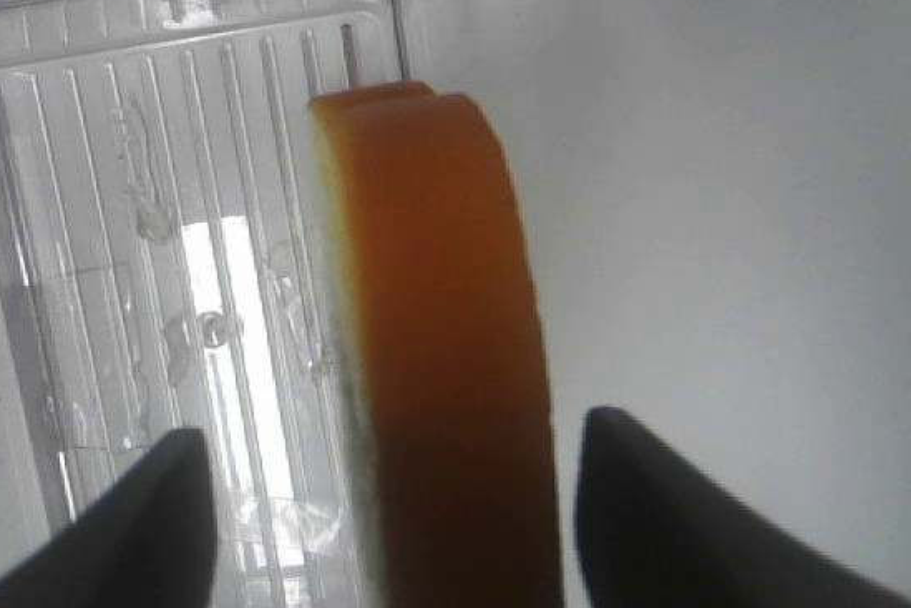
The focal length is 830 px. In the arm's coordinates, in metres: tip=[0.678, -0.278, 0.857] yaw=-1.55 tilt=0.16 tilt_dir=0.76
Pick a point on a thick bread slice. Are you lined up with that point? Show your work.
Thick bread slice: pixel (447, 394)
Going straight down, the gripper lands at: (415, 277)
Gap right in the picture: about 0.009 m
Gap up in the picture: about 0.026 m, after correcting for the viewing angle (in raw pixels, the point is below the landing spot)
Picture right, in the arm's axes = (cos(yaw), sin(yaw)) = (cos(-1.55), sin(-1.55)) = (0.021, -1.000)
Picture up, in the arm's axes = (-sin(yaw), cos(yaw)) = (1.000, 0.021)
Move = gap right * picture right + gap up * picture up = 0.009 * (0.021, -1.000) + 0.026 * (1.000, 0.021) = (0.026, -0.008) m
Target = tip + move = (0.678, -0.278) + (0.026, -0.008) = (0.704, -0.286) m
Length of the move = sqrt(0.026^2 + (-0.008)^2) = 0.027 m
Lined up (within 0.02 m)? 0.027 >= 0.02, so no
